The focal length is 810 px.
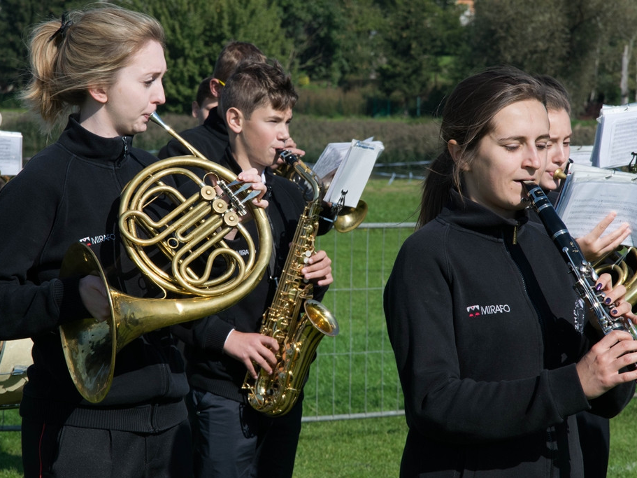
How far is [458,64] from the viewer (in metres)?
50.9

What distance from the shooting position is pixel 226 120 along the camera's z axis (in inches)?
140

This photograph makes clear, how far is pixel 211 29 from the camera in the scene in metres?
43.1

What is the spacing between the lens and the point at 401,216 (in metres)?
16.1

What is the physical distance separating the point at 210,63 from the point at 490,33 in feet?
48.4

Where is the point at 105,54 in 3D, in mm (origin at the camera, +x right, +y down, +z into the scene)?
(-663, -574, 2525)

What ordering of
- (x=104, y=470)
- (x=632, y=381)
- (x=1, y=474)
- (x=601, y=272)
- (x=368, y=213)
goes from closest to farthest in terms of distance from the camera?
(x=632, y=381) → (x=104, y=470) → (x=601, y=272) → (x=1, y=474) → (x=368, y=213)

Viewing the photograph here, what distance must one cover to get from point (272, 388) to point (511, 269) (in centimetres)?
132

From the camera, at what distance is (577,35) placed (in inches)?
1399

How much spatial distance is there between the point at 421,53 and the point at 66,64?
2155 inches

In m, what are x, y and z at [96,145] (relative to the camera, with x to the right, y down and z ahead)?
(-0.69, -0.29, 2.51)

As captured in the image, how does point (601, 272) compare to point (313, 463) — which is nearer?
point (601, 272)

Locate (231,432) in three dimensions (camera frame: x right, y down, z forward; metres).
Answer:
(-0.34, 0.75, 3.16)

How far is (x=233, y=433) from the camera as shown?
10.4ft

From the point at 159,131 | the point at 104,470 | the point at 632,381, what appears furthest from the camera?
the point at 159,131

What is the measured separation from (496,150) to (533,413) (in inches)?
28.4

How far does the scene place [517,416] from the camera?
198 centimetres

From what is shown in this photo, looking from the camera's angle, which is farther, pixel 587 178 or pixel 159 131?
pixel 159 131

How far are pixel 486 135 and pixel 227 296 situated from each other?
0.89 m

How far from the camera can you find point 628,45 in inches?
1513

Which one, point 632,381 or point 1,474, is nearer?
point 632,381

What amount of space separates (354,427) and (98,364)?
12.2 ft

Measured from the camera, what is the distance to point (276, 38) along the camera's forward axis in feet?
154
